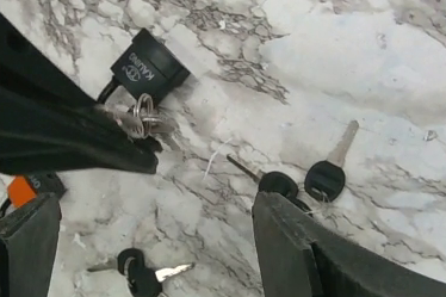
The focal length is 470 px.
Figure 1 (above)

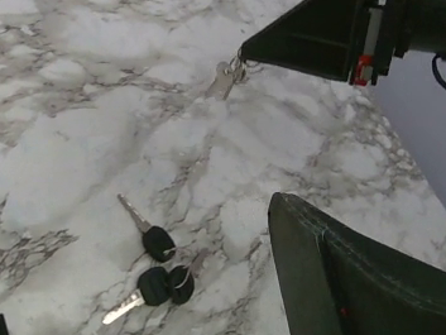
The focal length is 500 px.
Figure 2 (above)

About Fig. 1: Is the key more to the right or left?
right
